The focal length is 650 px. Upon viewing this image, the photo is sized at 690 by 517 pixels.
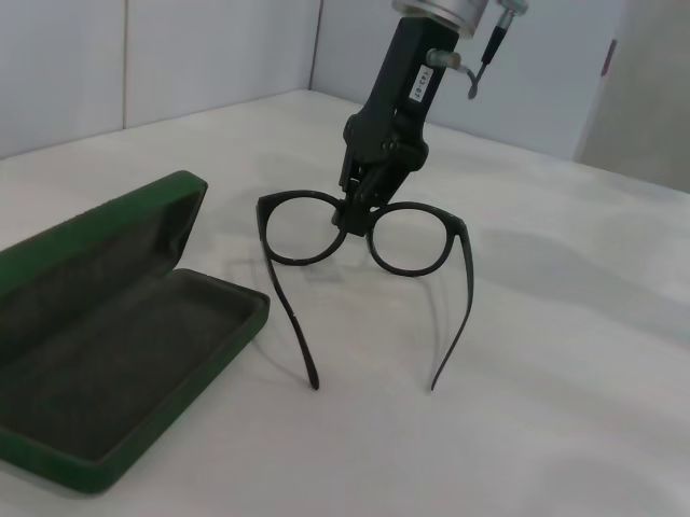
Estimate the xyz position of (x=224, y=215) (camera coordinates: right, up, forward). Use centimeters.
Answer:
(-9.0, 3.6, 52.0)

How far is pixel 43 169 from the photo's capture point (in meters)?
0.54

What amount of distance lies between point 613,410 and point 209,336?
22.7 cm

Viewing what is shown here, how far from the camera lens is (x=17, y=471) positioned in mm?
265

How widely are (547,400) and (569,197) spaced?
40.2 cm

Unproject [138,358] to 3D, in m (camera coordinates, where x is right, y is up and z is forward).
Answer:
(-0.099, -0.048, 0.327)

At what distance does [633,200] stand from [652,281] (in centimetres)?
22.7

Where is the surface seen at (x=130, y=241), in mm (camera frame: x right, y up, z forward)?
(-104, 10, 332)

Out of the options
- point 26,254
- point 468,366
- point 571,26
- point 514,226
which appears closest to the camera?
point 26,254

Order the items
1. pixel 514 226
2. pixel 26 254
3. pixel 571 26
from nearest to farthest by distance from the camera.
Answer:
pixel 26 254, pixel 514 226, pixel 571 26

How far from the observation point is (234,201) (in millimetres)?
551

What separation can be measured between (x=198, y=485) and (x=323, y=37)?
0.79 m

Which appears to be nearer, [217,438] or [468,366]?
[217,438]

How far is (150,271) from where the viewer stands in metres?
0.38

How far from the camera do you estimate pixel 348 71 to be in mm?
948

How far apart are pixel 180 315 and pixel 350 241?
0.19 meters

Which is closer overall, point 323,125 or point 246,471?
point 246,471

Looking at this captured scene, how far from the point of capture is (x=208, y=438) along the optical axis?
29.7cm

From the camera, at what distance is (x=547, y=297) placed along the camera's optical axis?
0.48 m

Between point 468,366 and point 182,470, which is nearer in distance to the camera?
point 182,470

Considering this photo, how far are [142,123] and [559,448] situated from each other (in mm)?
528

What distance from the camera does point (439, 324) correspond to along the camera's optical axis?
42.3 centimetres

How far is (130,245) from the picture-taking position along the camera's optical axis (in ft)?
1.10
